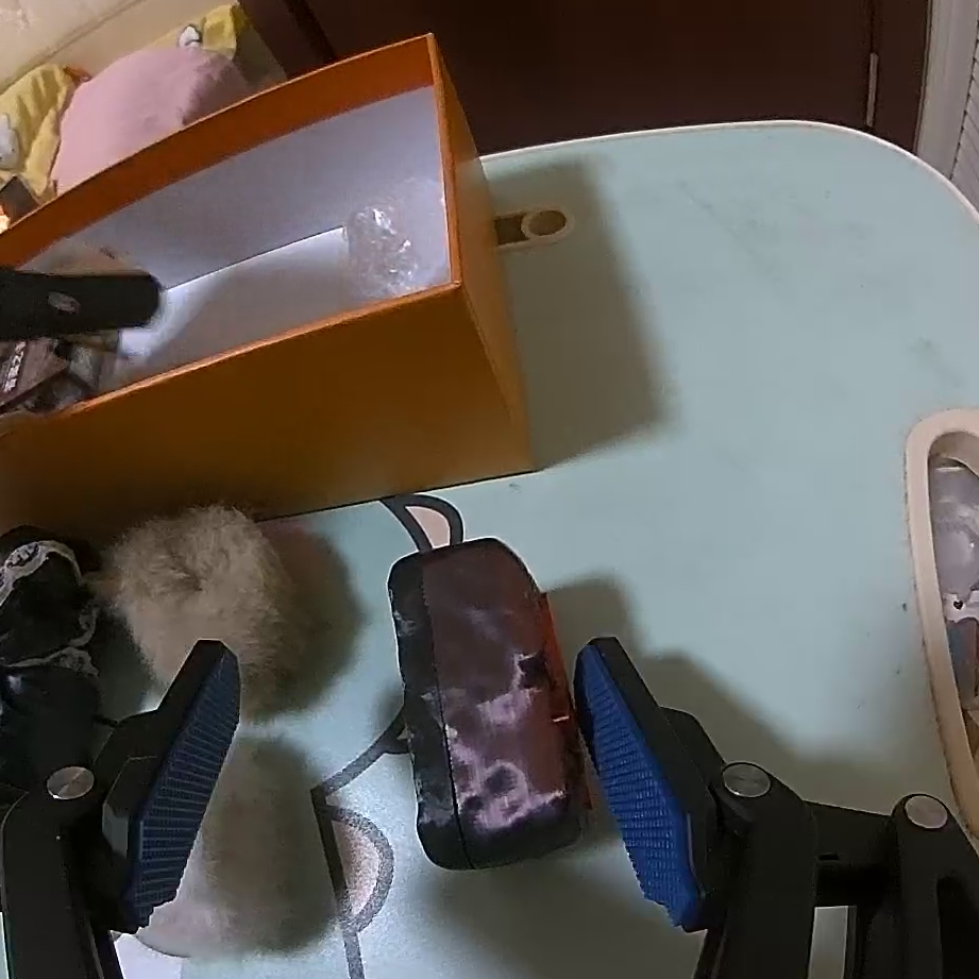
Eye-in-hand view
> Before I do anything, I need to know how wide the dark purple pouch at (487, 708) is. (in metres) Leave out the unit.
0.03
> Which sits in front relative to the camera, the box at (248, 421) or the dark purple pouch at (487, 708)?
dark purple pouch
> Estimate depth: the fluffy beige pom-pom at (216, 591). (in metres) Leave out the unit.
0.15
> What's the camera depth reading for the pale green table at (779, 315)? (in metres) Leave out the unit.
0.16
